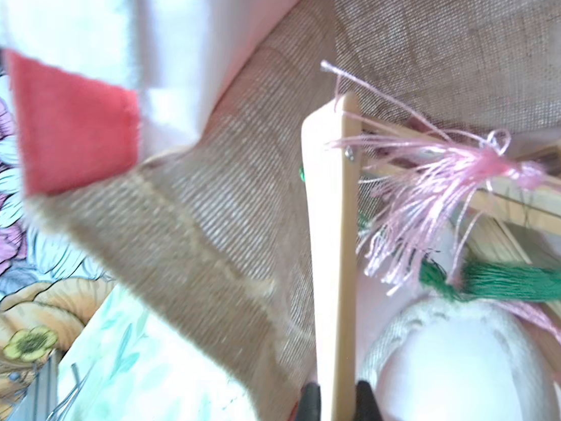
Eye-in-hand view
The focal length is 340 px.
measured depth of the spot at pixel (265, 186) ... 0.145 m
camera range to the spot at pixel (117, 175) ... 0.116 m
the spot at pixel (208, 168) depth value ... 0.126 m
more distant of the spot at pixel (30, 347) / the spot at pixel (56, 413) ... The spot at pixel (30, 347)
